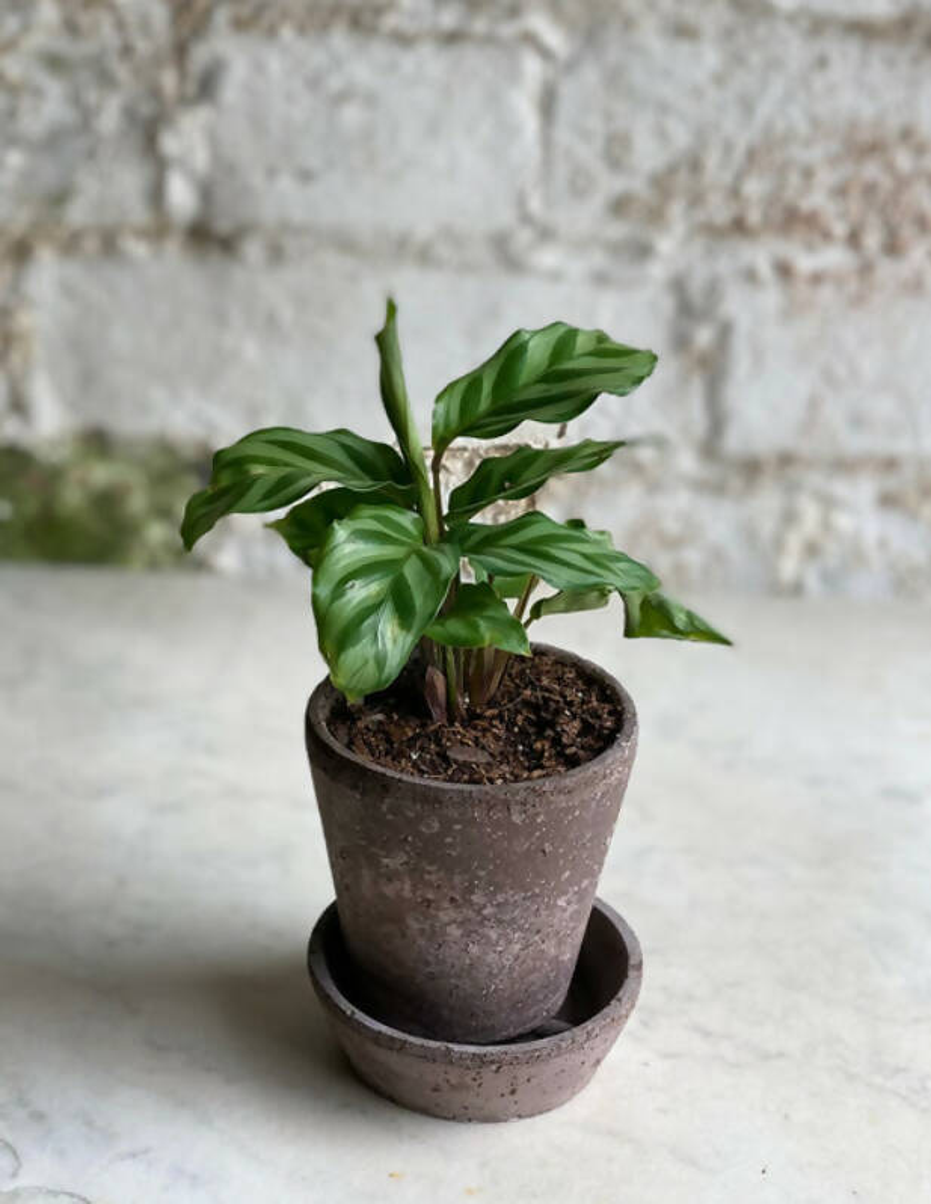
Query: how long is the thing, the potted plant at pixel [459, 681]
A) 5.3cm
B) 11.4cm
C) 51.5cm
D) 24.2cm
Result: D) 24.2cm
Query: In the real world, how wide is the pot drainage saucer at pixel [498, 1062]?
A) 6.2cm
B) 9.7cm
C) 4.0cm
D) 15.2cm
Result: B) 9.7cm
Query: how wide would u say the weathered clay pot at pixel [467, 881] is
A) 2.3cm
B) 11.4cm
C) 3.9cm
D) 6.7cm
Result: B) 11.4cm
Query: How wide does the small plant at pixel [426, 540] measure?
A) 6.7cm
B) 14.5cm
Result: B) 14.5cm
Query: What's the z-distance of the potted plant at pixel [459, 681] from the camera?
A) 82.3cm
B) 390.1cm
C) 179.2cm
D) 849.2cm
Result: A) 82.3cm
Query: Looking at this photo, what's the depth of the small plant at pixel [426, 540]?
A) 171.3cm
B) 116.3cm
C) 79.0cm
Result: C) 79.0cm
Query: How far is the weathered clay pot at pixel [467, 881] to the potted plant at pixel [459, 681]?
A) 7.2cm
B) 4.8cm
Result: A) 7.2cm
